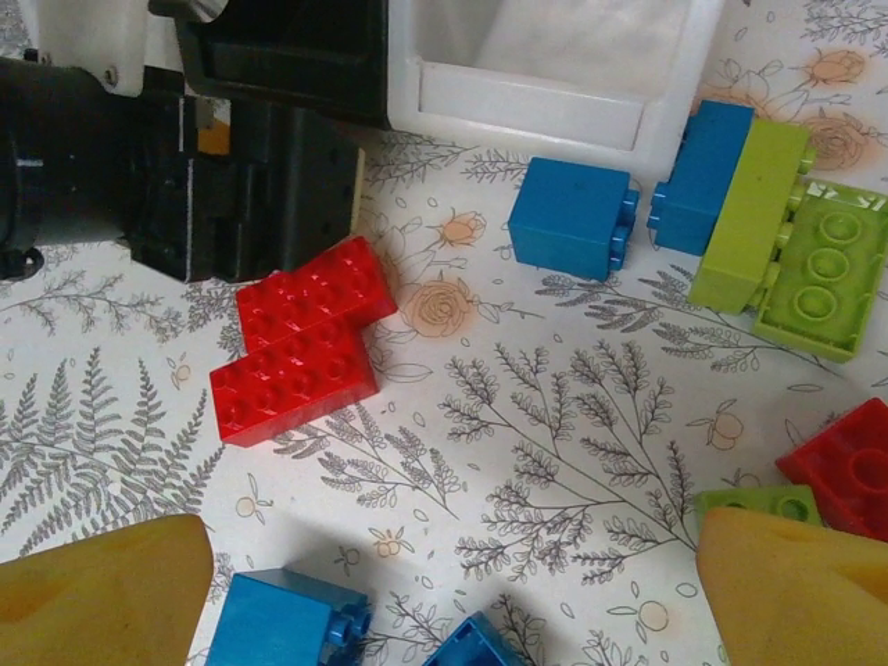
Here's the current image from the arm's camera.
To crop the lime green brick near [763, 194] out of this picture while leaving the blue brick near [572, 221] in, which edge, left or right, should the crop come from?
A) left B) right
B) right
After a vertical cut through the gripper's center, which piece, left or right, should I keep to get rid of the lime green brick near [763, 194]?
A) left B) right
A) left
